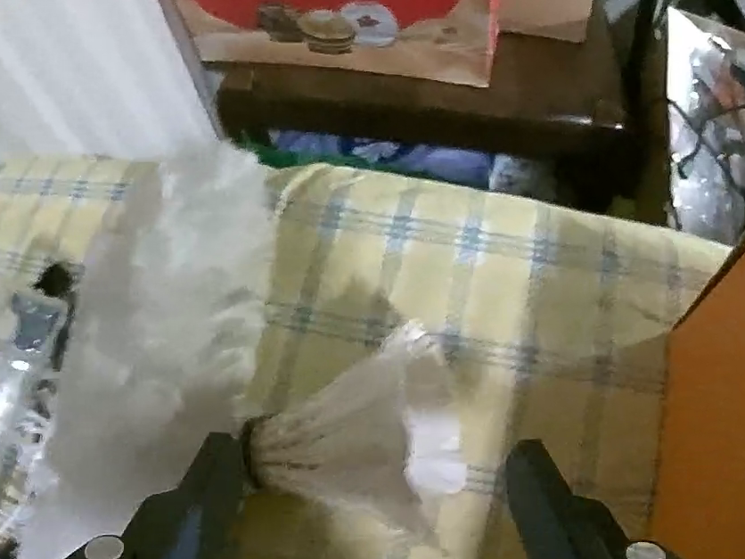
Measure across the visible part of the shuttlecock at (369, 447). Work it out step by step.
Physical span ≈ 5.1 cm
Edge pixels: (328, 383), (430, 539)
Span in the image = √((430 − 328)² + (539 − 383)²) = 186 px
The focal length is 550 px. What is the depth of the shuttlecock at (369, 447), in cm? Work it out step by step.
Distance = focal length × physical span / span in the image = 550 × 5.1 / 186 = 15.1 cm
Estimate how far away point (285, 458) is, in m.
0.158
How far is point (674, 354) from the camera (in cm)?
18.5
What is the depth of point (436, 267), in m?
0.216
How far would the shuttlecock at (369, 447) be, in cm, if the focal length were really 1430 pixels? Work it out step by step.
Distance = focal length × physical span / span in the image = 1430 × 5.1 / 186 = 39.2 cm
